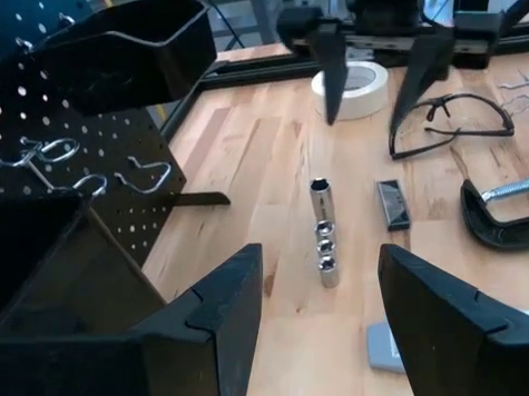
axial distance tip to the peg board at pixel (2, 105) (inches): 6.2
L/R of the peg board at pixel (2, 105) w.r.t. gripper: left
